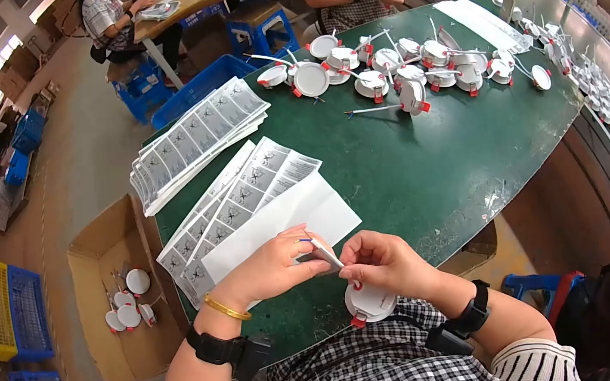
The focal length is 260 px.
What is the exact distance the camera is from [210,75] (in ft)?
4.27

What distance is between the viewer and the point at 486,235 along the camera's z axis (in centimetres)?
87.1

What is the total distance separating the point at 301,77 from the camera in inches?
20.49

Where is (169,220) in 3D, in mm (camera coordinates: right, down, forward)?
(-270, 61, 477)

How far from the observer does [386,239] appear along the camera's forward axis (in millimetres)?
292

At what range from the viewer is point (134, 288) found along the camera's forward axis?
58.3 centimetres

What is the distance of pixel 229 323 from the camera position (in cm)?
27.2

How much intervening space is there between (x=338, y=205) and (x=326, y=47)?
398mm

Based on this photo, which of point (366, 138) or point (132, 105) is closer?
point (366, 138)

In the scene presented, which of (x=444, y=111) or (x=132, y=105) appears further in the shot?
(x=132, y=105)

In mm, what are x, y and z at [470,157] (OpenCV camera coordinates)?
(320, -63, 436)

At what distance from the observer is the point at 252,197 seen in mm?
467

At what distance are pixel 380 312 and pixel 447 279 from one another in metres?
0.10

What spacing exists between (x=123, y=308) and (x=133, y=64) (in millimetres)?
1593

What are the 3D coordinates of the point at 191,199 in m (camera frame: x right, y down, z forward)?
(-0.217, 0.017, 0.472)

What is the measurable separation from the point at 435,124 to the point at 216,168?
0.45 m

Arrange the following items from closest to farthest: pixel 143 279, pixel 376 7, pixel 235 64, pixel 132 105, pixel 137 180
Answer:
pixel 137 180, pixel 143 279, pixel 376 7, pixel 235 64, pixel 132 105

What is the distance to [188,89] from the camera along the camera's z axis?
4.341 feet

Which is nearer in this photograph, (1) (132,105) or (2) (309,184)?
(2) (309,184)

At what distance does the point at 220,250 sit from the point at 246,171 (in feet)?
0.50

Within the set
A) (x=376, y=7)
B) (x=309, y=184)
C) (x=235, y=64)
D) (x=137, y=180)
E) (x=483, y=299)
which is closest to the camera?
(x=483, y=299)

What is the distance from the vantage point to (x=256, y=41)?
1.37 meters

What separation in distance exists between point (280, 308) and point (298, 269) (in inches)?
5.12
